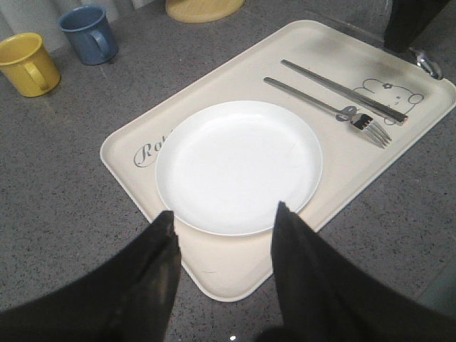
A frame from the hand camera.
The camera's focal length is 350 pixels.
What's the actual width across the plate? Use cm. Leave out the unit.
18.2
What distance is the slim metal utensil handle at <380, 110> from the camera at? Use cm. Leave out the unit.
42.3
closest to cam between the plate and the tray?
tray
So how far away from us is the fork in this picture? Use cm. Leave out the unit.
40.3
